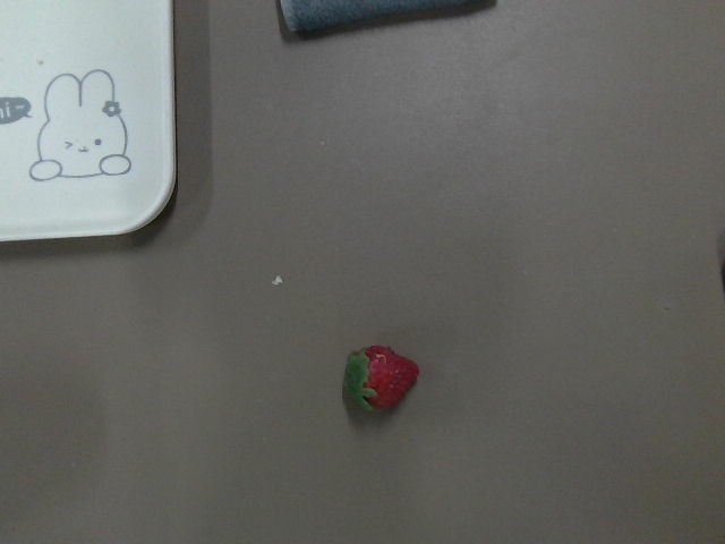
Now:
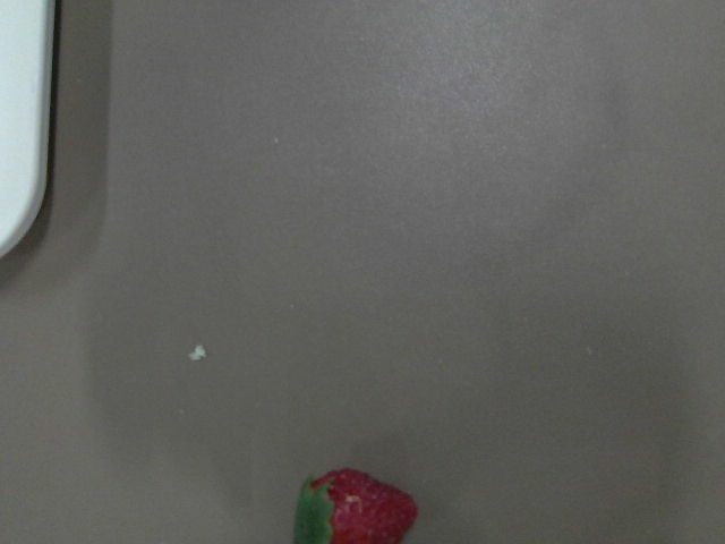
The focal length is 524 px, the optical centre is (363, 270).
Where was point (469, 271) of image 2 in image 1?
[449, 224]
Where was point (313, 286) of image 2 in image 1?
[349, 236]
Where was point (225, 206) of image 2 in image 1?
[291, 187]
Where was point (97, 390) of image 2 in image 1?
[214, 306]
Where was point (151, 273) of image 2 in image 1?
[245, 231]
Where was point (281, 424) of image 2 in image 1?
[332, 323]
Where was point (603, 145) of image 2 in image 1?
[533, 141]
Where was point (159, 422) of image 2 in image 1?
[254, 324]
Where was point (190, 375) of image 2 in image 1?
[273, 295]
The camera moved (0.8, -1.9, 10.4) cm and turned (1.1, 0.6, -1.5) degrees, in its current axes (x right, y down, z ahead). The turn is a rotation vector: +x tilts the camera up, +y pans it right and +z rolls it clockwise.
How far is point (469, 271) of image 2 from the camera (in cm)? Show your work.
Same point in image 1: (449, 224)
Lens distortion: small
Corrected for the turn = (449, 224) rotated by (-1.1, -0.6, 1.5) degrees = (444, 236)
Parallax in y = 236 - 271 = -35 px
Pixels from centre = 236 - 270 = -34 px
Depth = (focal length × move down - pixels from centre × move ahead) / parallax = (524 × (-1.9) - (-34) × 10.4) / (-35) = (-995.6 - (-353.6)) / (-35) = -642 / (-35) = 18.3 cm
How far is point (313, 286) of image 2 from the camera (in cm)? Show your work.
Same point in image 1: (349, 236)
Lens distortion: small
Corrected for the turn = (349, 236) rotated by (-1.1, -0.6, 1.5) degrees = (344, 246)
Parallax in y = 246 - 286 = -40 px
Pixels from centre = 246 - 270 = -24 px
Depth = (focal length × move down - pixels from centre × move ahead) / parallax = (524 × (-1.9) - (-24) × 10.4) / (-40) = (-995.6 - (-249.6)) / (-40) = -746 / (-40) = 18.6 cm
